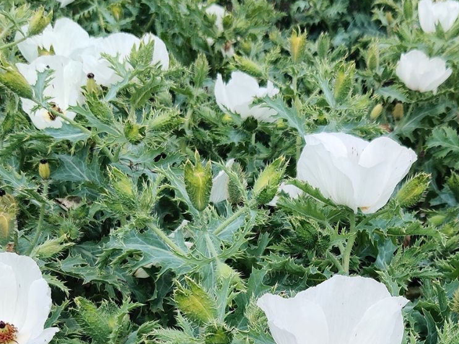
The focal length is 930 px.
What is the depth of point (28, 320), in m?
0.543
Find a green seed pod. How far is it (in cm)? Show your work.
Pixel: (198, 182)
Edges: (196, 152), (201, 211)
Size in the image = sqrt((201 - 196)^2 + (211 - 152)^2) = 59 px
Physical size ≈ 3.5 cm
Depth = focal length * physical size / size in the image = 930 * 3.5 / 59 = 55.2 cm
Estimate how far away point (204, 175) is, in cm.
54.7
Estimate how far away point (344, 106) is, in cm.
67.5
